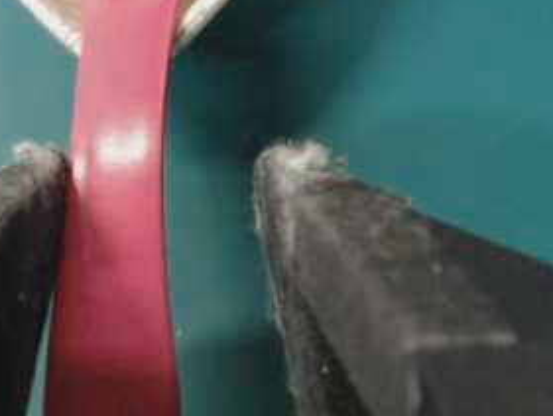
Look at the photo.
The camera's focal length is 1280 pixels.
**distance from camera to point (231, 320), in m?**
0.196

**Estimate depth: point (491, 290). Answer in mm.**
103

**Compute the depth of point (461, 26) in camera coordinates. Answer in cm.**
21.9

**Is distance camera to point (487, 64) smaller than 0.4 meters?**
Yes.

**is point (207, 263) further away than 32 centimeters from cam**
No.

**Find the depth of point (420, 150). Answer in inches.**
8.2

